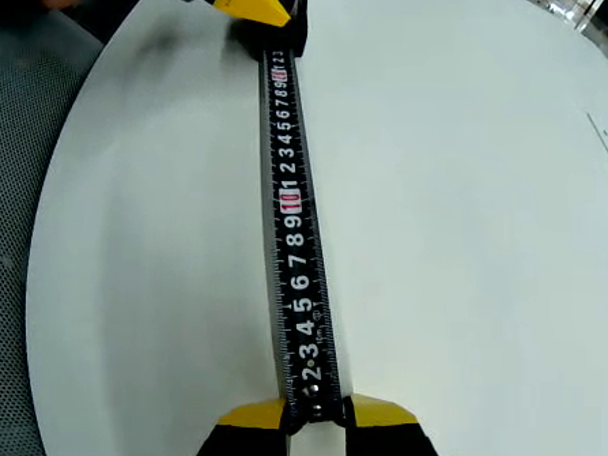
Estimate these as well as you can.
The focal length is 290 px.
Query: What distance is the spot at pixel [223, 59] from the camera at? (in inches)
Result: 8 in.
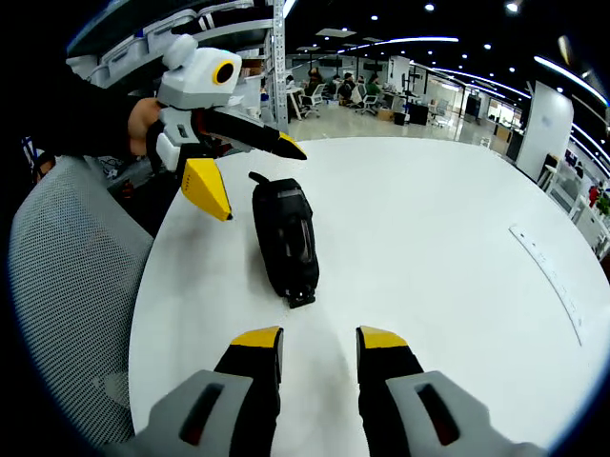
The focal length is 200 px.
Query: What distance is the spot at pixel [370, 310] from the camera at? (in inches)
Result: 7 in.
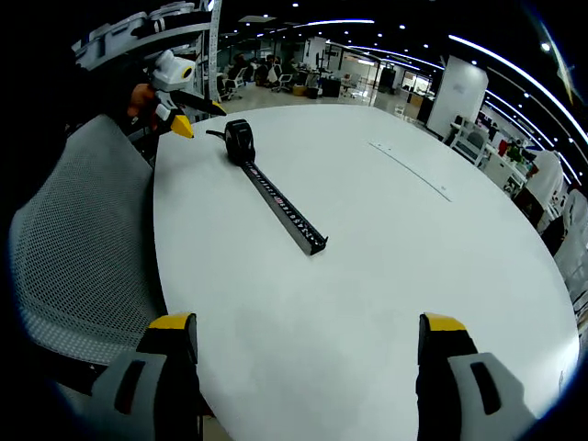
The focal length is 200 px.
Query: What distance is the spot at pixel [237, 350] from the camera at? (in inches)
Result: 6 in.
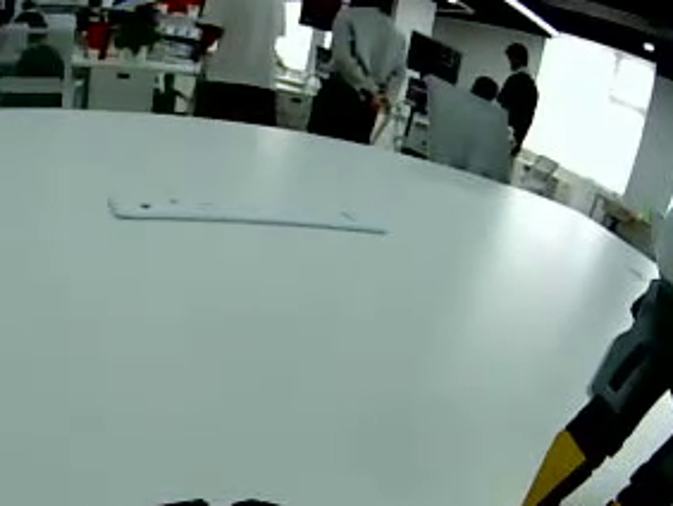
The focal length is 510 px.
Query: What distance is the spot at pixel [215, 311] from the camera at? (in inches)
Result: 12 in.
